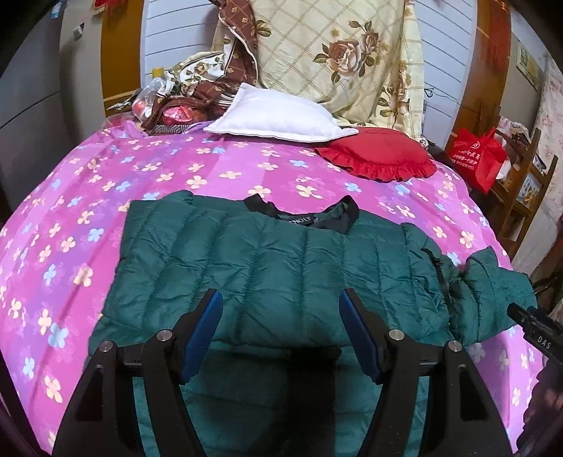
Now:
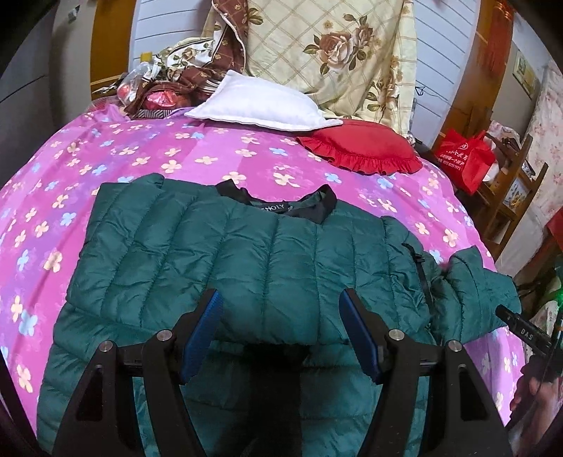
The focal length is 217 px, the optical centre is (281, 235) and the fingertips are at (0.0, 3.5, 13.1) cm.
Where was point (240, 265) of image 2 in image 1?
[276, 276]
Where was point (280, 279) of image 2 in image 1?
[313, 287]
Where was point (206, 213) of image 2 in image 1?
[239, 229]
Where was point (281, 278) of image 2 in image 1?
[314, 287]
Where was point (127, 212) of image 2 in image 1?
[161, 228]
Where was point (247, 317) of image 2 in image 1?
[286, 324]
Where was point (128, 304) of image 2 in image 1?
[170, 317]
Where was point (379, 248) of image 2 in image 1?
[401, 254]
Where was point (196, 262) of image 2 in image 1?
[235, 275]
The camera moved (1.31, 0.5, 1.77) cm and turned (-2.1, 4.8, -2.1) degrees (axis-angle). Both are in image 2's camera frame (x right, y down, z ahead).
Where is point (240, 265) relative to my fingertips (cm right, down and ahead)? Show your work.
In image 1: (276, 276)
Lens distortion: too large to triangulate
Estimated depth ≈ 18.6 cm
Right of the camera = (x − centre x) × depth ÷ focal length = (240 − 281) × 18.6 ÷ 217 = -3.5 cm
Down from the camera = (y − centre y) × depth ÷ focal length = (265 − 235) × 18.6 ÷ 217 = 2.6 cm
From the fingertips = (right, down, depth) − fingertips = (-3.5, 2.6, 18.6) − (0.0, 3.5, 13.1) = (-3.5, -0.9, 5.5) cm
Between the fingers? no
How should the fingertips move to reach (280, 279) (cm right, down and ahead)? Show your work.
In image 1: (313, 287)
Lens distortion: too large to triangulate
Estimated depth ≈ 18.6 cm
Right of the camera = (x − centre x) × depth ÷ focal length = (280 − 281) × 18.6 ÷ 217 = -0.1 cm
Down from the camera = (y − centre y) × depth ÷ focal length = (279 − 235) × 18.6 ÷ 217 = 3.8 cm
From the fingertips = (right, down, depth) − fingertips = (-0.1, 3.8, 18.6) − (0.0, 3.5, 13.1) = (-0.1, 0.3, 5.5) cm
Between the fingers? no
